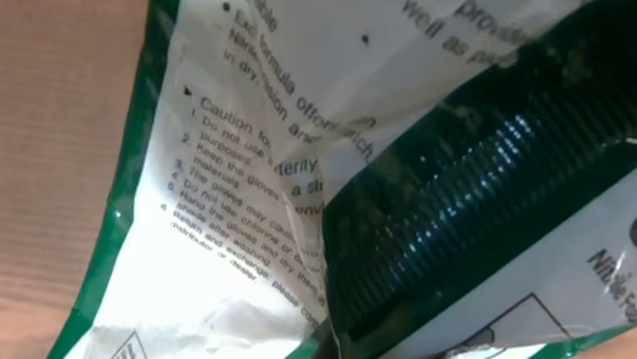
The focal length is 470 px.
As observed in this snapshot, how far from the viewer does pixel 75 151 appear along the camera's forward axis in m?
0.259

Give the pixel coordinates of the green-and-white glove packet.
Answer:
[264, 203]

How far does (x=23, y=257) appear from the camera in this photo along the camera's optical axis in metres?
0.275

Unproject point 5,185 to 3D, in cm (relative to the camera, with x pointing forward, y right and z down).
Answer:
(26.3, -16.5, 0.4)

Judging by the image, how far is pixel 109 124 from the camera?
25.6 centimetres

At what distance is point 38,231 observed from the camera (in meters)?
0.270

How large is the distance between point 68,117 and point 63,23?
1.81 inches

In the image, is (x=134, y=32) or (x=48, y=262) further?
(x=48, y=262)

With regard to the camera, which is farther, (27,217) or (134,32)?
(27,217)

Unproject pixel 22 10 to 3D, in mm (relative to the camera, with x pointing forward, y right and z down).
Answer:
(239, -141, -81)

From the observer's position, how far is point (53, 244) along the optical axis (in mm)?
273

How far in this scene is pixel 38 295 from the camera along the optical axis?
0.281m

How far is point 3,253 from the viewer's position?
0.273 meters

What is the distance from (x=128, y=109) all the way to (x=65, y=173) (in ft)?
0.162

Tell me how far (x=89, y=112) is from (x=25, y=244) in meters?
0.085

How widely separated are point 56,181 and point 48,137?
0.079ft

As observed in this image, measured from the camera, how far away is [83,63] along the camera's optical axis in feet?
0.811
